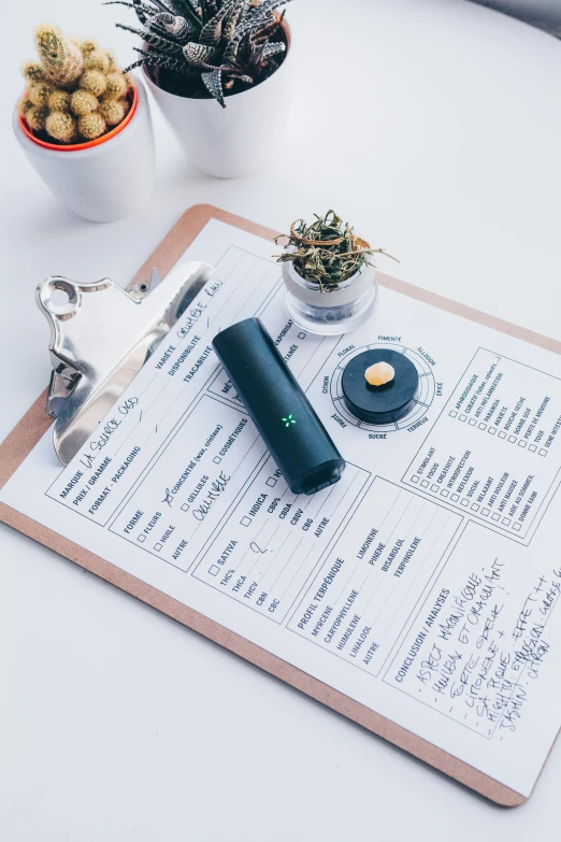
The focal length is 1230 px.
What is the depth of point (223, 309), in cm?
76.7
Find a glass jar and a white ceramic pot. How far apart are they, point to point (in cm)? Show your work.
Glass jar: pixel (330, 302), depth ≈ 72.3 cm
White ceramic pot: pixel (231, 125), depth ≈ 76.3 cm
Offset in the image plane ≈ 12.9 cm
Depth offset = 76.3 − 72.3 = 4.0 cm
Distance = √(offset in the image plane² + depth offset²) = √(12.9² + 4.0²) = 13.5 cm
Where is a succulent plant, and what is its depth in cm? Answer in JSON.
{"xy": [72, 88], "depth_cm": 74.2}
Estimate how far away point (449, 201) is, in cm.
78.5
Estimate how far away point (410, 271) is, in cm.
76.5
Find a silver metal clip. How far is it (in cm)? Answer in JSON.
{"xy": [104, 342], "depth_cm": 74.6}
